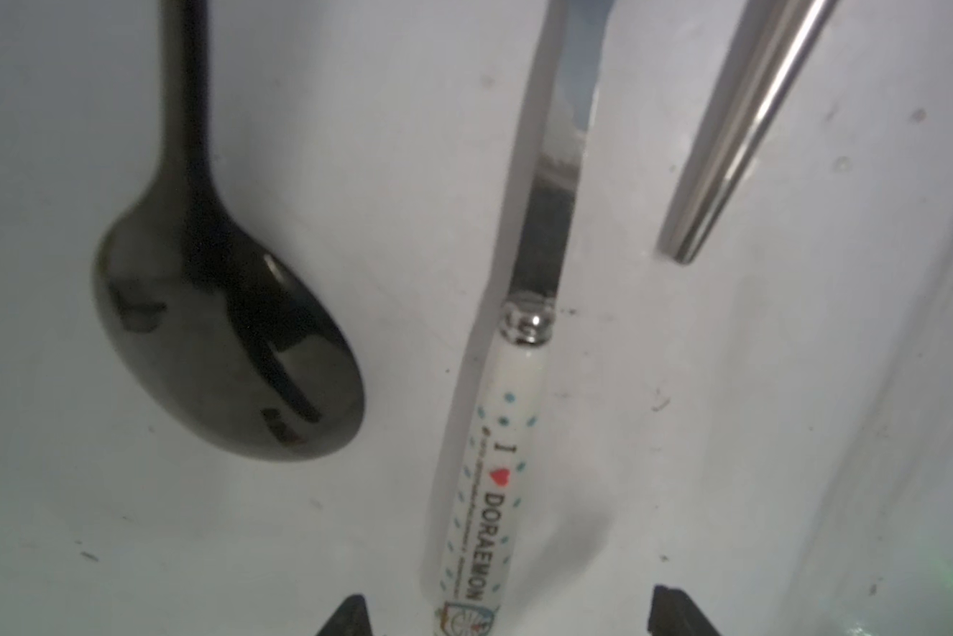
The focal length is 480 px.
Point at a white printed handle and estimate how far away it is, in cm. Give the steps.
Location: (480, 502)
Edges: (461, 467), (527, 480)
Size in the image = √((527 − 461)² + (480 − 467)²) = 67 px
Physical size ≈ 1.2 cm
Distance from the camera = focal length × physical size ÷ size in the image = 480 × 1.2 ÷ 67 = 8.6 cm
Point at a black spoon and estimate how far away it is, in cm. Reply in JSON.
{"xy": [230, 368], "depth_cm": 8.2}
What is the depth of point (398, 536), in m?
0.106
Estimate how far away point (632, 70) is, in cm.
6.2
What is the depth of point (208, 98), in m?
0.062
